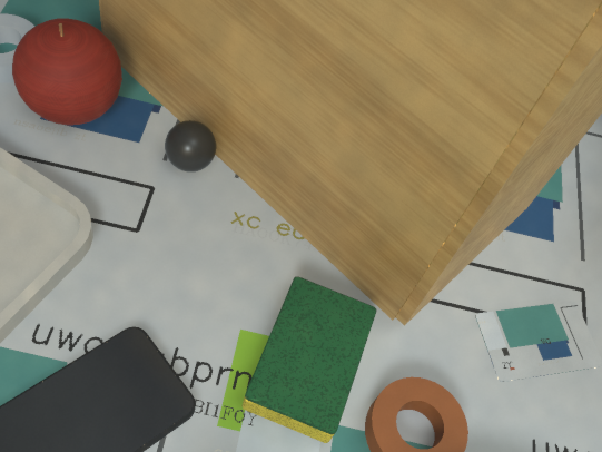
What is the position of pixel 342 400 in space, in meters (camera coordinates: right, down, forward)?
(0.026, 0.111, 0.443)

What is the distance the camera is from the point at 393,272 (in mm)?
475

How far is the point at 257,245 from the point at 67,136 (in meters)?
0.178

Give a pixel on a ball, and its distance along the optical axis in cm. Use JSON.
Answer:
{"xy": [190, 146], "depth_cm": 52.1}

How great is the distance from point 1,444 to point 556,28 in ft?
1.233

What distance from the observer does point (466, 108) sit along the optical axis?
34.7cm

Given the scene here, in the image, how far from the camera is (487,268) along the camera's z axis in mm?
549

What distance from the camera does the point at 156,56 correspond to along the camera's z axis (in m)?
0.545

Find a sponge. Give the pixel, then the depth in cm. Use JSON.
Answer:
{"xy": [311, 360], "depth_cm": 45.4}

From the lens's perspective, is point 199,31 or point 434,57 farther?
point 199,31

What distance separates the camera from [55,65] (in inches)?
19.63

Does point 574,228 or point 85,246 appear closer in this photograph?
point 85,246

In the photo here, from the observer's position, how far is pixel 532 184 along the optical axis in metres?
0.477

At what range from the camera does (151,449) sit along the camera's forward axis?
43.3cm

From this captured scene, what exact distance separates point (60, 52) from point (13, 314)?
0.190 meters

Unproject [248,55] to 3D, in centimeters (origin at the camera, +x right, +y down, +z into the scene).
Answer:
(-3.4, -11.1, 45.5)

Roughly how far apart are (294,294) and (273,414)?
0.272 ft

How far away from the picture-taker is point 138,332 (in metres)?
0.464

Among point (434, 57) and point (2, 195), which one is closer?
point (434, 57)
